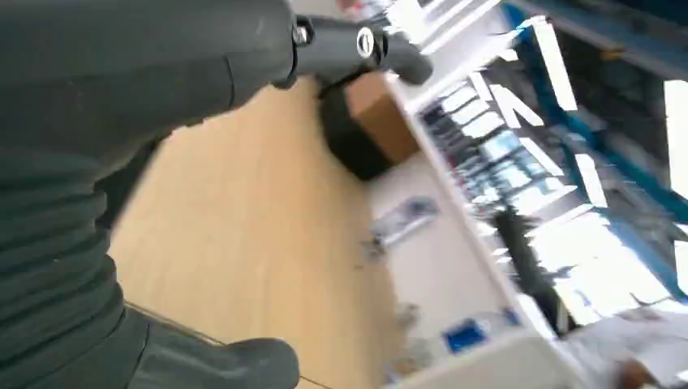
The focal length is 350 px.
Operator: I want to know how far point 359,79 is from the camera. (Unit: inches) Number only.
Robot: 41.5
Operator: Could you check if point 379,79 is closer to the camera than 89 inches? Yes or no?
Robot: yes
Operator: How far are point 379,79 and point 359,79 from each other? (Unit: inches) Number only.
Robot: 3.8
